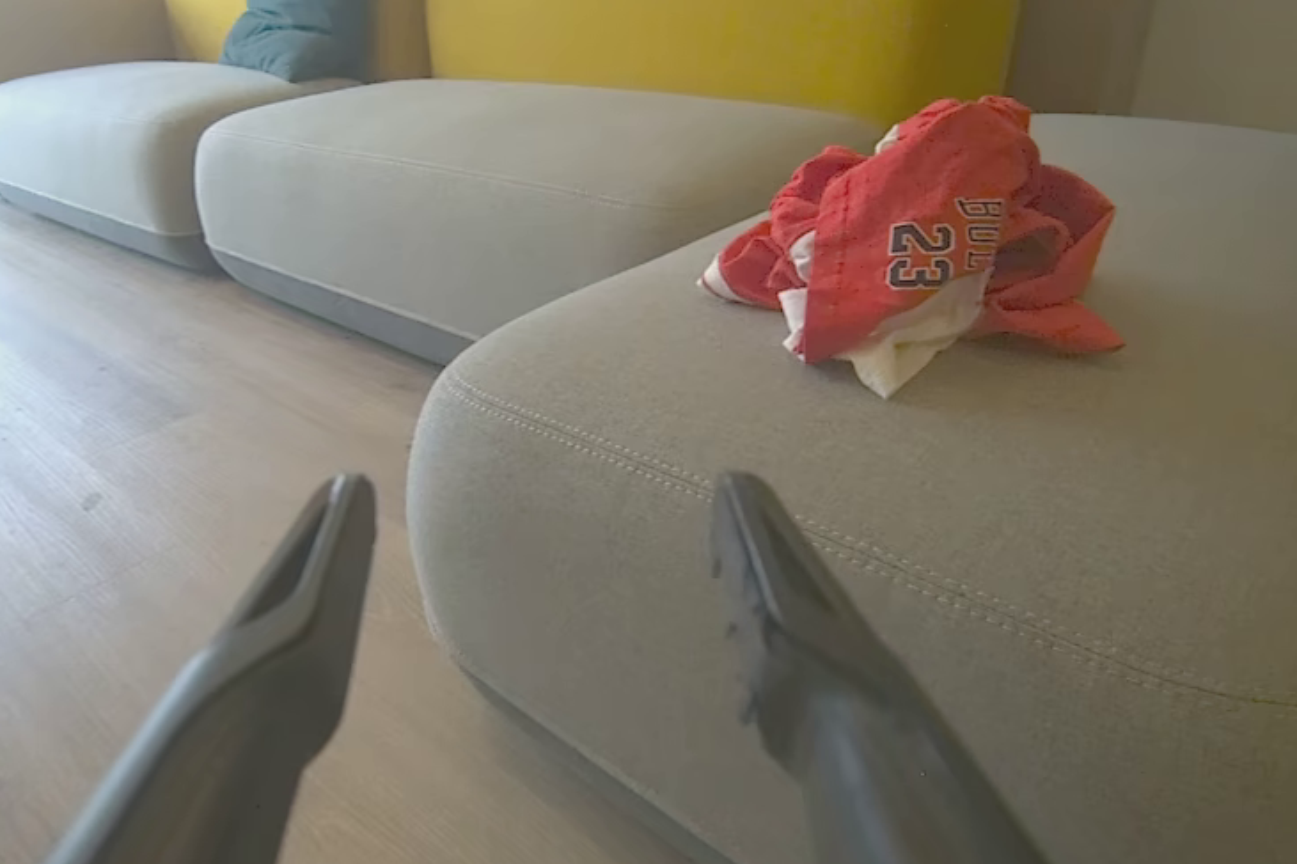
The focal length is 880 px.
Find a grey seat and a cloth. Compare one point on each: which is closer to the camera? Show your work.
Grey seat: at (87, 132), depth ≈ 183.4 cm
Cloth: at (923, 242), depth ≈ 45.2 cm
Comparison: 45.2 < 183.4
Closer: cloth
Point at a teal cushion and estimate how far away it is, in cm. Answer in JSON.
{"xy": [300, 29], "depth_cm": 188.9}
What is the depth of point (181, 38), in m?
2.539
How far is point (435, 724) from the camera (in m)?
0.754
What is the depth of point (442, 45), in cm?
185.4
